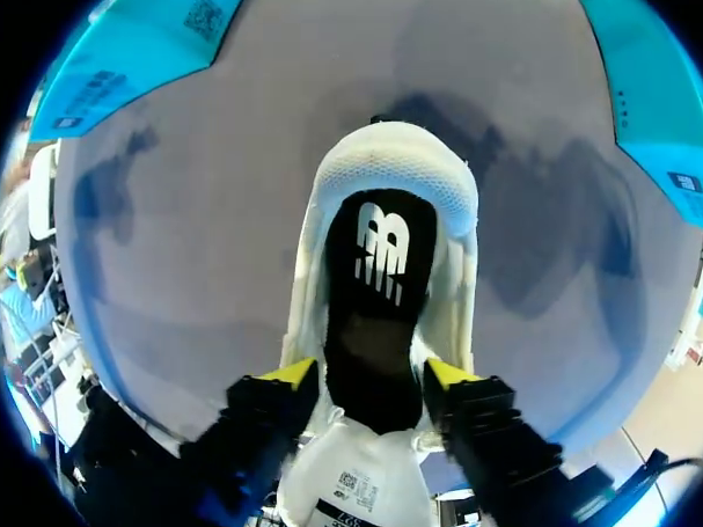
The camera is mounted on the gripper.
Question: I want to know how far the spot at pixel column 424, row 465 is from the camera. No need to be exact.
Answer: Relative to the camera, the spot at pixel column 424, row 465 sits at a depth of 26 centimeters.

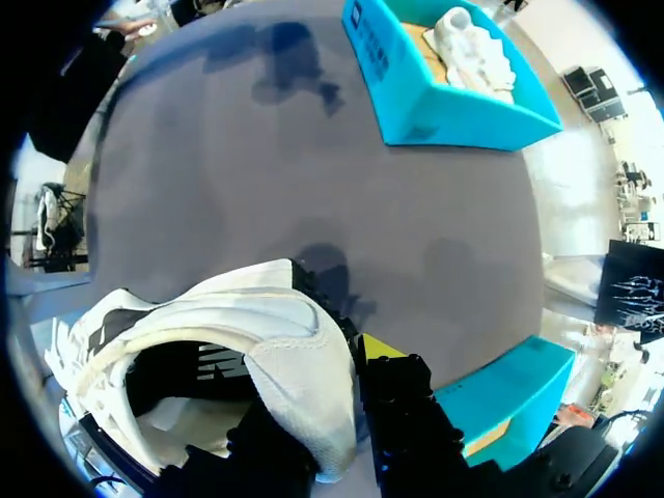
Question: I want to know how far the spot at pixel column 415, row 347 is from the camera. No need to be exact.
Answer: Relative to the camera, the spot at pixel column 415, row 347 sits at a depth of 30 centimeters.

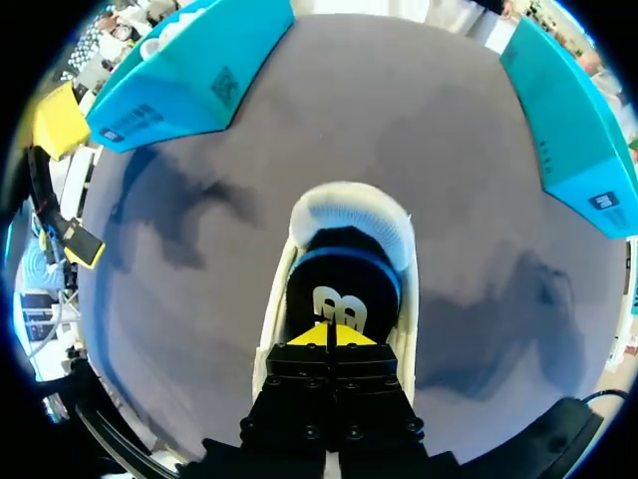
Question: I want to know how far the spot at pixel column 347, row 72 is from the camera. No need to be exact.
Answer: Relative to the camera, the spot at pixel column 347, row 72 sits at a depth of 20 centimeters.

